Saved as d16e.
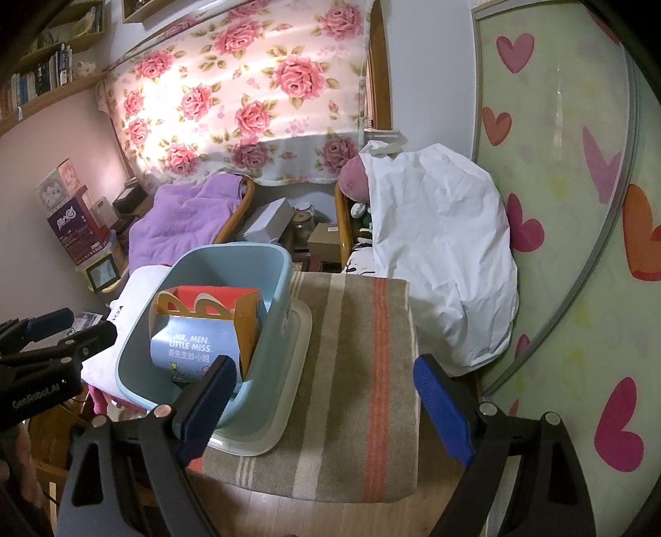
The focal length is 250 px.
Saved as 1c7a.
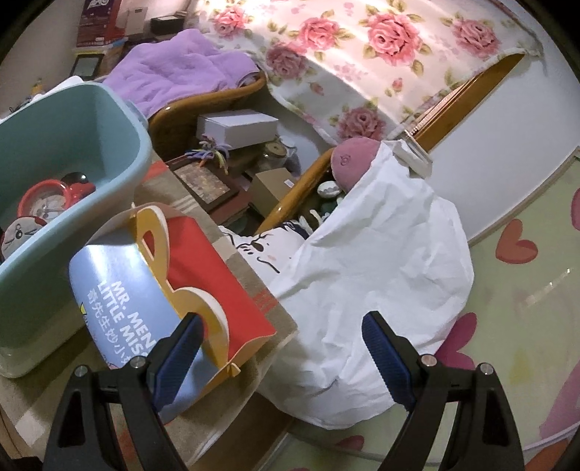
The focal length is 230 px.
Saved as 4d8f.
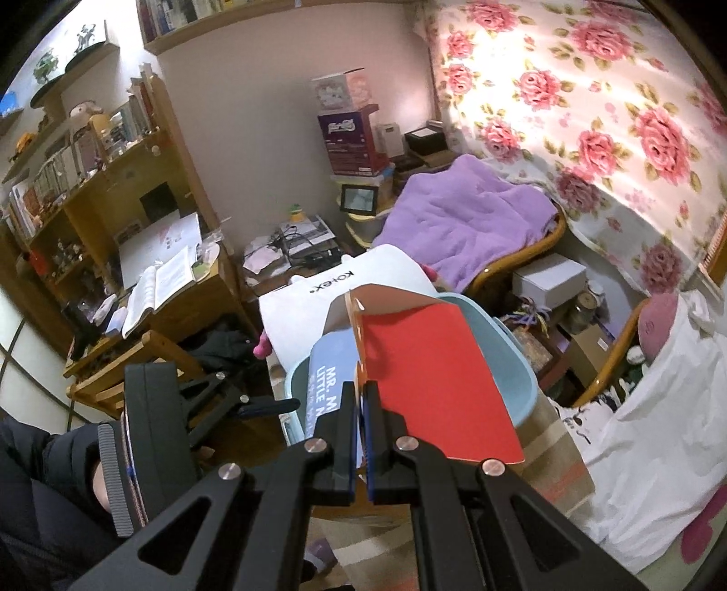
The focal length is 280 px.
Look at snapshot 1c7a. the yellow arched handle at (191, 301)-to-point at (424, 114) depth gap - 0.471 metres.
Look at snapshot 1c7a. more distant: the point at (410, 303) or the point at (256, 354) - The point at (410, 303).
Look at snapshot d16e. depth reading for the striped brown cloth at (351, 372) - 0.426 metres.
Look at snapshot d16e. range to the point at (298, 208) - 1.137 metres.
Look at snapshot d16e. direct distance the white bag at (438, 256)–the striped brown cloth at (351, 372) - 0.457 metres.
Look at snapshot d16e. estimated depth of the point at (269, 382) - 0.363 metres.
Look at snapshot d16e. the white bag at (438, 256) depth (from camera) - 0.692 metres.
